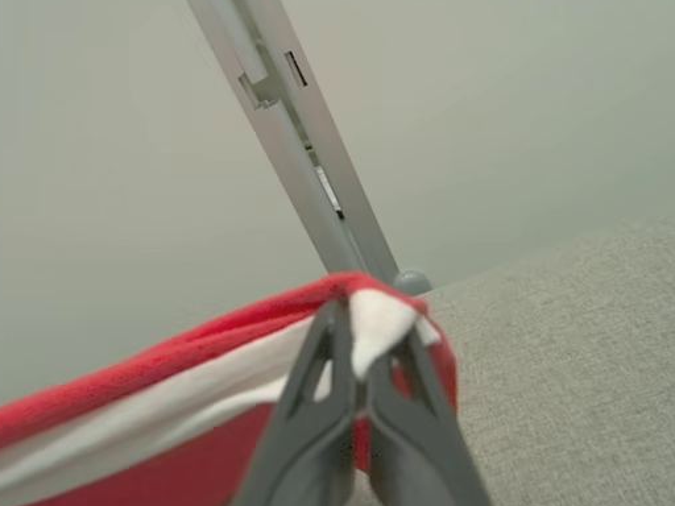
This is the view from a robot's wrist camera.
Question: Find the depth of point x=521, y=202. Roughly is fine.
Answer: 27 in

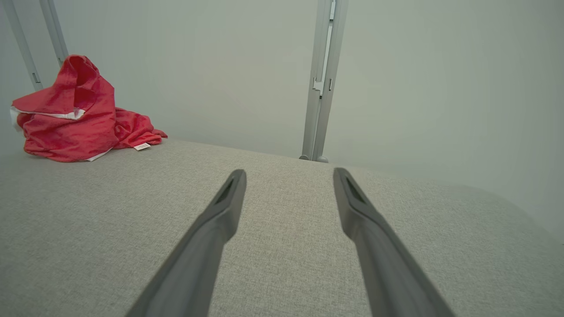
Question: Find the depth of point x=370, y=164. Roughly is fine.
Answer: 29 in

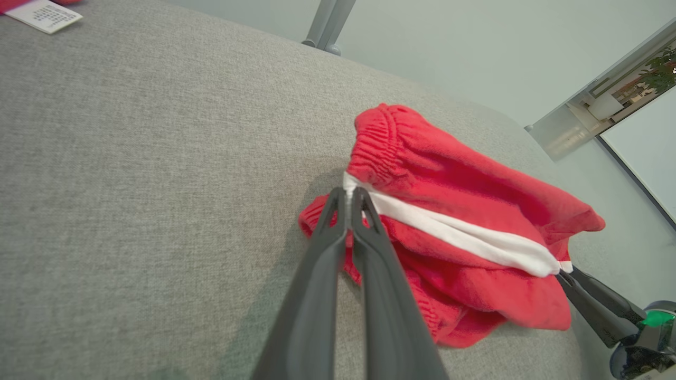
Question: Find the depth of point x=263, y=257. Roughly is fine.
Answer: 5 in

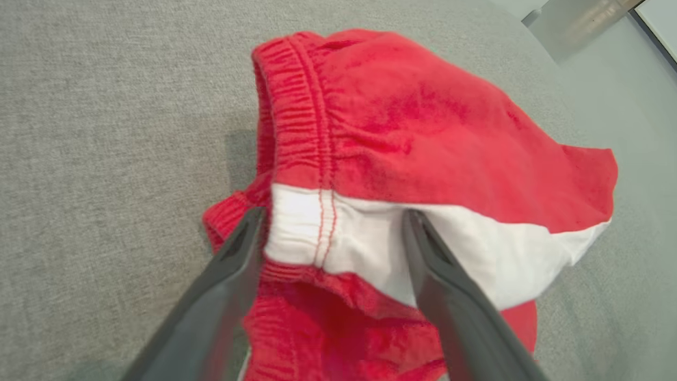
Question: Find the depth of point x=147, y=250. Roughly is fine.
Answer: 5 in

